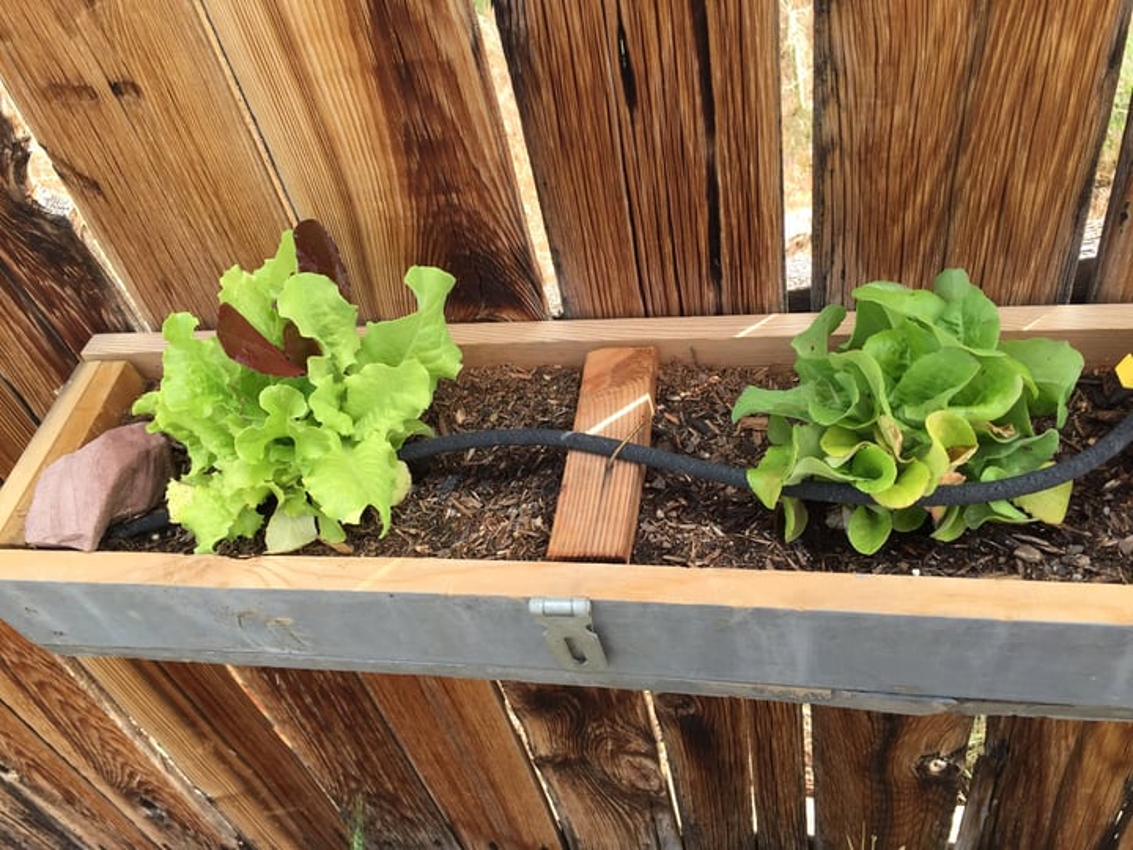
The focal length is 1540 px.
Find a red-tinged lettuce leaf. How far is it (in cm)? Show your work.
Position in the image: (260, 347)
Edges: (217, 326), (306, 365)
Span in the image = sqrt((306 - 217)**2 + (365 - 326)**2) = 97 px
Real span ~ 4.9 cm
Depth = focal length * real span / span in the image = 1540 * 4.9 / 97 = 77.8 cm
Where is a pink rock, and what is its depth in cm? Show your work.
Position in the image: (98, 488)
Edges: (24, 537), (166, 441)
Span in the image = sqrt((166 - 24)**2 + (537 - 441)**2) = 171 px
Real span ~ 9.4 cm
Depth = focal length * real span / span in the image = 1540 * 9.4 / 171 = 84.7 cm
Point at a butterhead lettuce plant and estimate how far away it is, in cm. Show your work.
Position in the image: (915, 411)
Edges: (735, 417), (1075, 383)
Span in the image = sqrt((1075 - 735)**2 + (417 - 383)**2) = 342 px
Real span ~ 16.4 cm
Depth = focal length * real span / span in the image = 1540 * 16.4 / 342 = 73.8 cm
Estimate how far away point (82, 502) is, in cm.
83.5
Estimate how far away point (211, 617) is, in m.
0.82
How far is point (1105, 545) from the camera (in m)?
0.75
